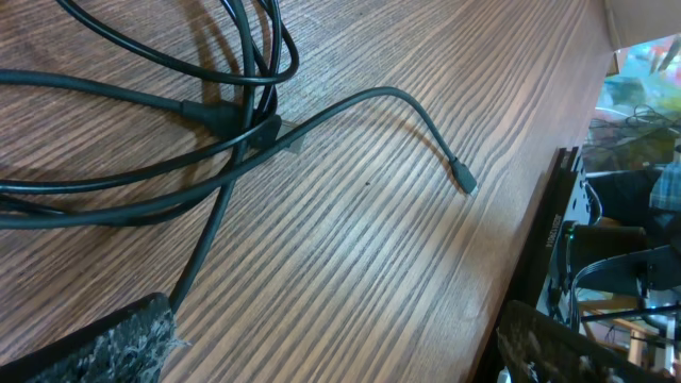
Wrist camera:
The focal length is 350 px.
Prompt: How much approach distance remains between the fingertips and the small plug at (462,175)? No need to be exact. Don't use digits.
Response: Seventeen centimetres

Prompt: How much left-right adjustment before the fingers are lined up with the small plug at (462,175)? No need to be exact. Don't use digits.
Response: Right by nine centimetres

